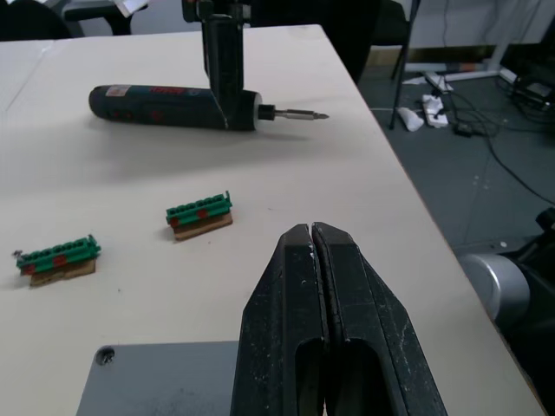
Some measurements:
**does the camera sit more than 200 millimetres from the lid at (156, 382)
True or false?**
false

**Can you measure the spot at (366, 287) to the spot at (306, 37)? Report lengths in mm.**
492

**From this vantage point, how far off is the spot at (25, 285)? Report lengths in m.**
0.216

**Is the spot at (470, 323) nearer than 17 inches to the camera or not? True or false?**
true

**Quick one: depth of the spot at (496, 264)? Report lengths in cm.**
33.2

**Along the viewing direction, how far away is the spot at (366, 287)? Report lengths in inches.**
2.6

